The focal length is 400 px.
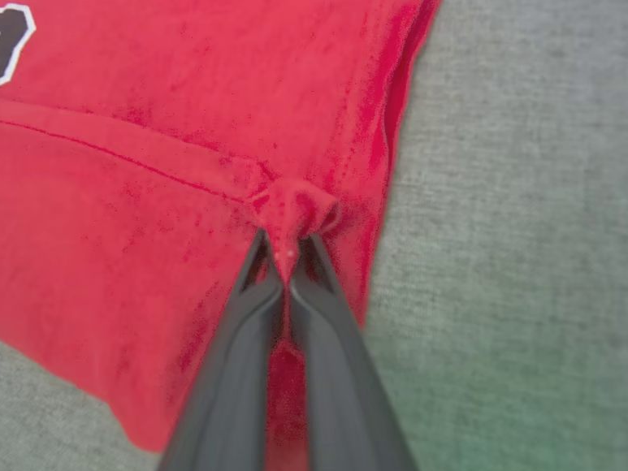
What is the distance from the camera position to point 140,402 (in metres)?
0.10

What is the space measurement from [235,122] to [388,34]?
0.164 ft

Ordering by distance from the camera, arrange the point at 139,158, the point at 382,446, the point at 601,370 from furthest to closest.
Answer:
the point at 139,158 → the point at 601,370 → the point at 382,446

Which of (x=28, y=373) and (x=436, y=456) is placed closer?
(x=436, y=456)

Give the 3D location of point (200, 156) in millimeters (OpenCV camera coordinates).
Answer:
(-32, -23, 110)

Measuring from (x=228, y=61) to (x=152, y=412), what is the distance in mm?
102

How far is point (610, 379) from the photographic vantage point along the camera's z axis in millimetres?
90

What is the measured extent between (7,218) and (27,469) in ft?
0.25

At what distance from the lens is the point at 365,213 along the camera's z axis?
10.2 centimetres

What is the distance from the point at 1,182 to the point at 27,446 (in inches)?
3.24

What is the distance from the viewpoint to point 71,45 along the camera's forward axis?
0.13 metres

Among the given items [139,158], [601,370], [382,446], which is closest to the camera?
[382,446]

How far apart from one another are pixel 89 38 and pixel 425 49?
0.377 feet

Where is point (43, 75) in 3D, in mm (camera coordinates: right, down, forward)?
(-98, -58, 131)

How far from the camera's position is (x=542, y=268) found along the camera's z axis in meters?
0.10

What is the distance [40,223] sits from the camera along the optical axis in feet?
0.38

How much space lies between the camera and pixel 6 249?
11.6 centimetres

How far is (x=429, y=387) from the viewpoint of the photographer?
0.10 meters

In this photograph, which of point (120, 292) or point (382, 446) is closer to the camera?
point (382, 446)

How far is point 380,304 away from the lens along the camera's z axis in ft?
0.33

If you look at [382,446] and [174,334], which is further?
[174,334]

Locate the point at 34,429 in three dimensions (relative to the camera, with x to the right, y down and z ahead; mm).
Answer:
(-82, 57, 112)
